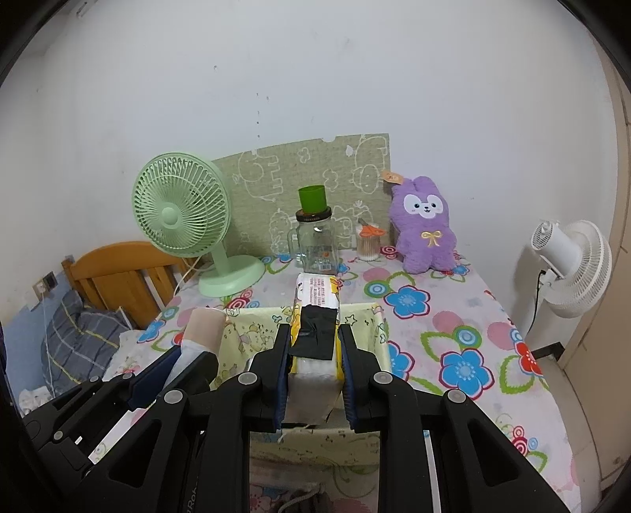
Q: In this picture, how far from the camera is the cartoon-print tissue pack at column 318, row 300 (mm)? Tell me briefly.
A: 123 mm, roughly.
Q: Answer this for the image: the roll at column 203, row 330 closer to the camera than point column 198, row 130? Return a boolean.
A: true
Q: What's the distance from my viewpoint to the purple plush bunny at column 424, row 227 (mm)? Answer in a sentence.
A: The camera is 452 mm from the purple plush bunny at column 424, row 227.
Q: Could you tell me how far apart the roll at column 203, row 330 and the cartoon-print tissue pack at column 318, row 300 really are (mm)? Answer in a sentence.
A: That's roughly 86 mm.
Q: Please identify which of point column 191, row 226 and point column 387, row 392 is nearest the camera. Answer in a sentence.
A: Point column 387, row 392 is closest.
Q: Could you work out the distance between point column 163, row 285 and the purple plush bunny at column 424, row 227 (mm)? Tell me briefly.
A: About 798 mm, straight-line.
Q: Any idea how far point column 262, row 410 is from point column 404, row 376 (mm)? Tell me briefly.
A: Looks like 259 mm.
Q: In this picture, how far from the camera is point column 262, row 410 (mm)? Answer in a sentence.
A: It's about 68 mm away.
